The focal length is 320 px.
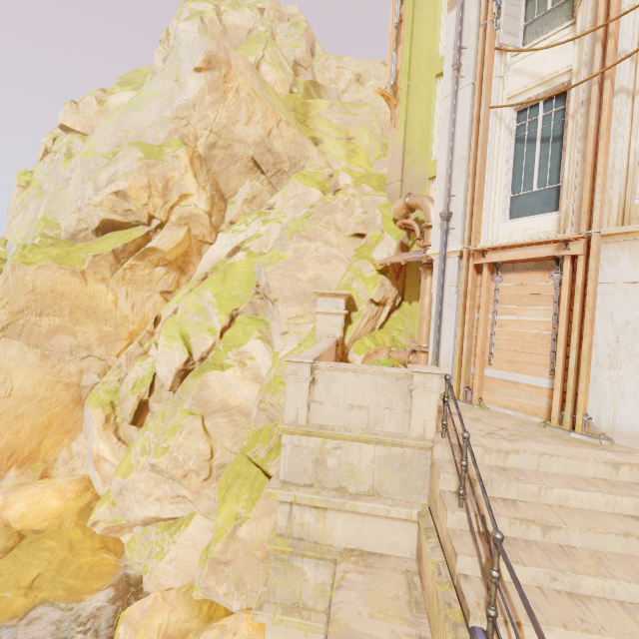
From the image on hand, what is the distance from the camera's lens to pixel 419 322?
10930 millimetres

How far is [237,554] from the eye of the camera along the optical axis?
33.1 feet

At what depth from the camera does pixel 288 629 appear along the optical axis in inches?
210

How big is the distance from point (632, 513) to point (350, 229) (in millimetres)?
11709

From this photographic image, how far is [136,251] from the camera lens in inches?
592

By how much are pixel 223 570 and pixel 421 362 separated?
30.4ft

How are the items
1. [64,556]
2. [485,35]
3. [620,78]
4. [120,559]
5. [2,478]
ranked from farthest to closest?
1. [2,478]
2. [120,559]
3. [64,556]
4. [485,35]
5. [620,78]

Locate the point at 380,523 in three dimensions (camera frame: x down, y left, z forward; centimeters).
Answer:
(330, -99, 516)

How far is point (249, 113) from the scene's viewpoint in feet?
54.1

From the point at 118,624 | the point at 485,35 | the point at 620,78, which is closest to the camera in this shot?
the point at 620,78

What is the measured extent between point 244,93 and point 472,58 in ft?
41.5

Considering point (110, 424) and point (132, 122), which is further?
point (132, 122)

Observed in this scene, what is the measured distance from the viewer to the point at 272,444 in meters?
11.3

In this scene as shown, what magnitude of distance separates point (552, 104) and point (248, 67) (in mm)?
15442

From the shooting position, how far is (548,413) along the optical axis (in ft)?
20.6

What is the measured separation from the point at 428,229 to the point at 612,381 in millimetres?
6793

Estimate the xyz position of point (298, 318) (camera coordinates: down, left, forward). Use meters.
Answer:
(-0.06, 0.84, 12.45)

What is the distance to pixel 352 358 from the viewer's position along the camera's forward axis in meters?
11.3

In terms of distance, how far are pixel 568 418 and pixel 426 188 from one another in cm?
948

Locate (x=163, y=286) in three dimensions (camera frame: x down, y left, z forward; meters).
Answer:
(-1.64, 7.66, 15.67)

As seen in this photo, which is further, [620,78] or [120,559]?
[120,559]

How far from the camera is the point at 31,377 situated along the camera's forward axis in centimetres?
1435

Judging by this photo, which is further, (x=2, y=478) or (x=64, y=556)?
(x=2, y=478)
